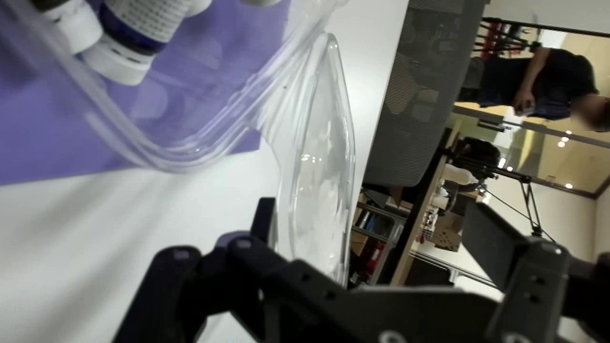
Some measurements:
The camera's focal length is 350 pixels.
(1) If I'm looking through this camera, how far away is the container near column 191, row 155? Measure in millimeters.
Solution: The container near column 191, row 155 sits about 203 millimeters away.
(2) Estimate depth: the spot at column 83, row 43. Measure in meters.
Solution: Around 0.109 meters.
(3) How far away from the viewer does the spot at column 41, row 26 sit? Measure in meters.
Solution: Its depth is about 0.100 meters.
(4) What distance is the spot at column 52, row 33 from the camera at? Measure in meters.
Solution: I'd say 0.102 meters.
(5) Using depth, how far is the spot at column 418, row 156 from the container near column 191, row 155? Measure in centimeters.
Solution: I'd say 55.2 centimeters.
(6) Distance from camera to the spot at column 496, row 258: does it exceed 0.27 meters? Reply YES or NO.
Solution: NO
